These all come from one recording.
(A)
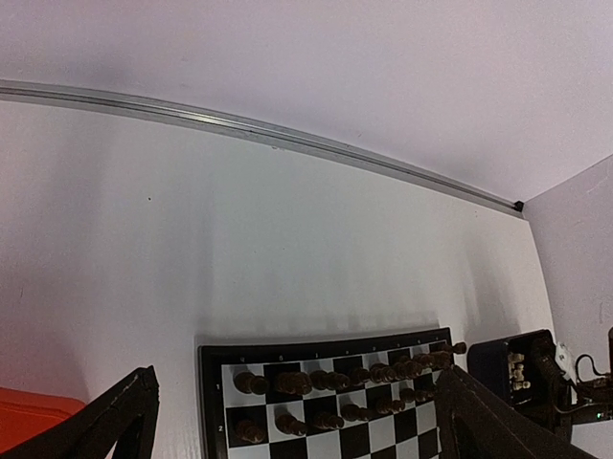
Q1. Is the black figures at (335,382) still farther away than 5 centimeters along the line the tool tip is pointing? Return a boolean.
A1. True

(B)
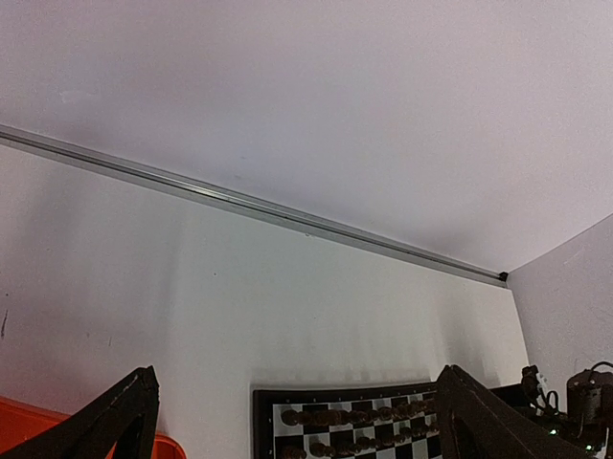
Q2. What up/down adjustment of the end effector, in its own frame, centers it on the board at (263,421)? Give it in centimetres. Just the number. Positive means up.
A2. -19.5

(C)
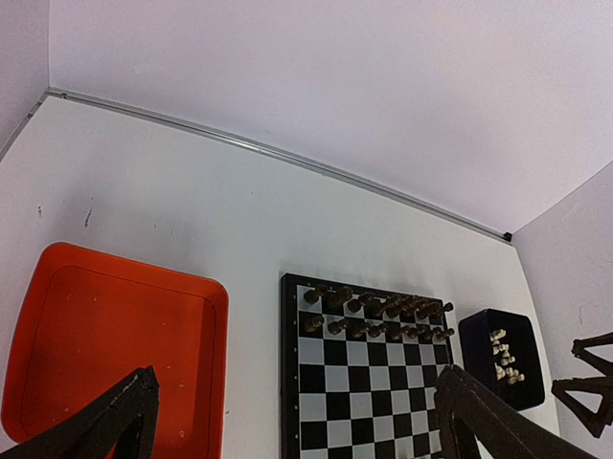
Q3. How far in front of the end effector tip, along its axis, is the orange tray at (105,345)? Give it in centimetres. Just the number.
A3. 12.6

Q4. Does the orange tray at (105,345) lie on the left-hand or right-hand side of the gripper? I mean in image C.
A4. left

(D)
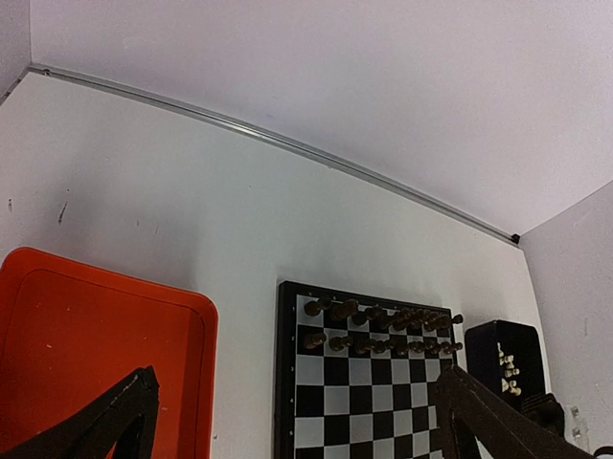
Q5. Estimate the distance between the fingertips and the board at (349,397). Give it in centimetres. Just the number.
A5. 25.8

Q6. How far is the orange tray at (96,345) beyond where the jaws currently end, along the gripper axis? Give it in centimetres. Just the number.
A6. 10.3

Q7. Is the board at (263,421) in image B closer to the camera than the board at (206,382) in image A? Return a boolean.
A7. False

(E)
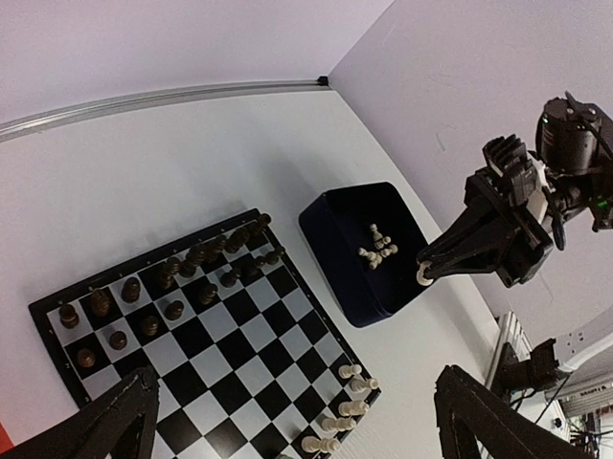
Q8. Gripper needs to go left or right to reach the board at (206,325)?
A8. left

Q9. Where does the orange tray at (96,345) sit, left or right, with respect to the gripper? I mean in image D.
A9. left

